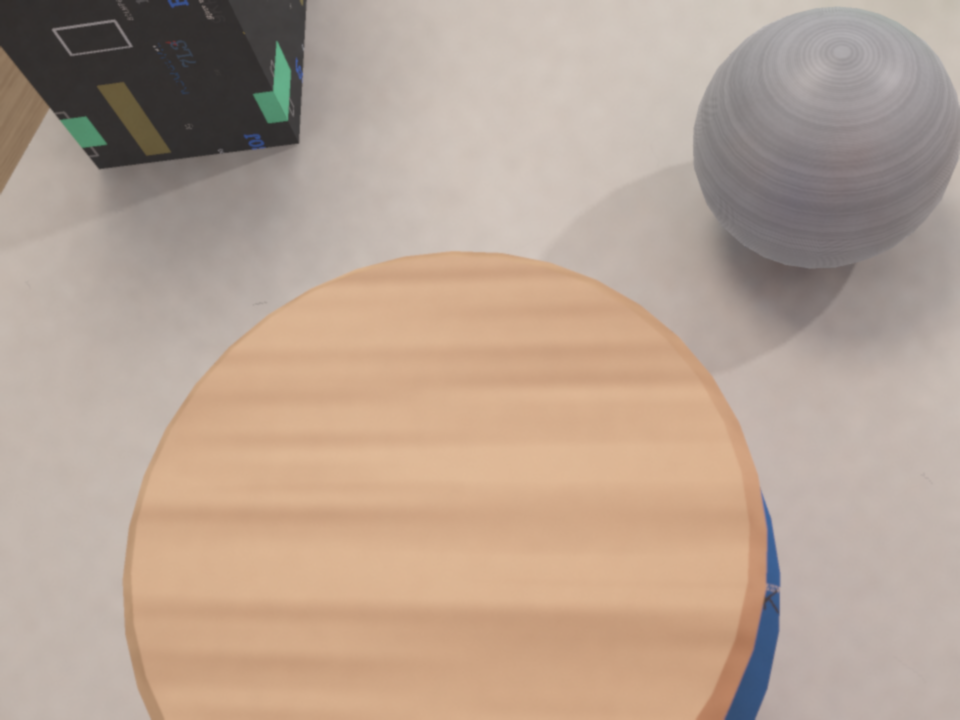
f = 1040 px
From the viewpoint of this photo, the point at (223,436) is 12.5 centimeters away.
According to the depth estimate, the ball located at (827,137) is 24.1 centimeters from the camera.
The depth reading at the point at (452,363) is 12.5 centimeters.
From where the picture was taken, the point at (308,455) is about 12.2 centimeters away.
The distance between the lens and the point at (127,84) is 31.4 centimeters.
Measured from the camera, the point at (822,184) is 24.5 centimeters away.
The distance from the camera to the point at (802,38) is 24.9 centimeters.
